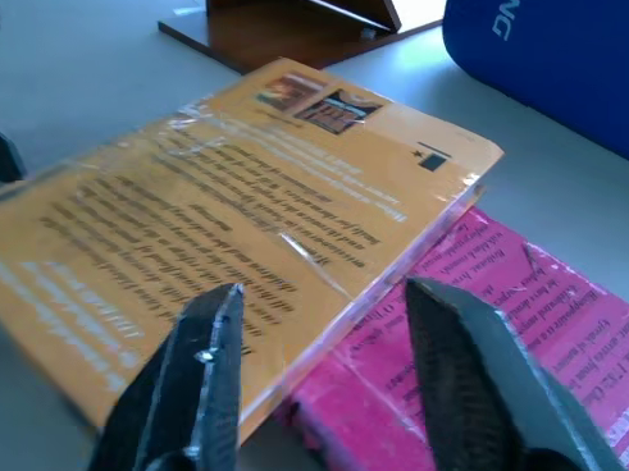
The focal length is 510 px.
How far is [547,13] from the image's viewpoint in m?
0.35

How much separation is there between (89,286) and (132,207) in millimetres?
43

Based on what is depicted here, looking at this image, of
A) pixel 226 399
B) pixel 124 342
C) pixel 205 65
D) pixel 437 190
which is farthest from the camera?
pixel 205 65

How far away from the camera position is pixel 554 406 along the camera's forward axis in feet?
0.21

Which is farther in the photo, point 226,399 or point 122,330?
point 122,330

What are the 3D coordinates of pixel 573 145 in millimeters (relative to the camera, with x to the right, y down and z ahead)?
(188, -66, 382)

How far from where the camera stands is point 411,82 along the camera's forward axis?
1.426 ft

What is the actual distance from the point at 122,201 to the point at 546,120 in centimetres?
33.6

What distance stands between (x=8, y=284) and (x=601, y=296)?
0.769ft

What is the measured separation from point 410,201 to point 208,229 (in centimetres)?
8.4

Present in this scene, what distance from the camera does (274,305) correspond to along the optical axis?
0.17 metres

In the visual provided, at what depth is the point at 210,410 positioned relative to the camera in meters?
0.06

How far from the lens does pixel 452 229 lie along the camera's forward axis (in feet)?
0.79

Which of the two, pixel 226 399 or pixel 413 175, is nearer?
pixel 226 399

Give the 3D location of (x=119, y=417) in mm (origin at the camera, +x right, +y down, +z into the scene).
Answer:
(-24, 23, 61)

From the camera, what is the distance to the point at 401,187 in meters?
0.22

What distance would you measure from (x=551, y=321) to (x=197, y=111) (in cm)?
19.4

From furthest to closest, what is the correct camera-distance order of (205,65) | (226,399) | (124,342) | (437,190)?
(205,65), (437,190), (124,342), (226,399)

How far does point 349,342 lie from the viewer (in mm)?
187

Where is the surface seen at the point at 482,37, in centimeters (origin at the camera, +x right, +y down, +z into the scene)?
(12.8, -15.2, 39.9)

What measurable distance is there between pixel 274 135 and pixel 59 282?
0.402 ft

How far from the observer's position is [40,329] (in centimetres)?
15.8

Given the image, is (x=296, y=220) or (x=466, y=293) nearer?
(x=466, y=293)
